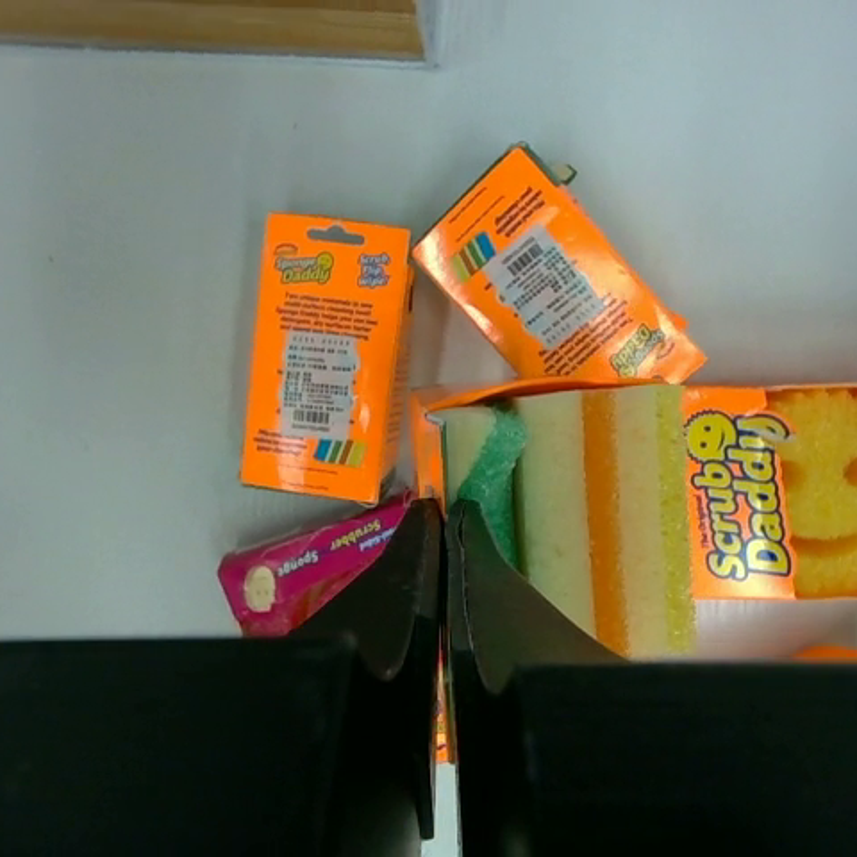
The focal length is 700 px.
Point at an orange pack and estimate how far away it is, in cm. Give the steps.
Pixel: (334, 286)
Opposite edges: (317, 492), (343, 222)
Size in pixels = √((343 - 317)² + (492 - 222)²) = 271 px
Actual size ≈ 12.8 cm
Distance from the camera = focal length × actual size / size in pixels = 700 × 12.8 / 271 = 33.1 cm
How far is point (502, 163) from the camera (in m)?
0.31
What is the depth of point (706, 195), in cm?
36.4
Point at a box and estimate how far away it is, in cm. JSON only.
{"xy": [740, 474], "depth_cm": 33.0}
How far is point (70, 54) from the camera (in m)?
0.38
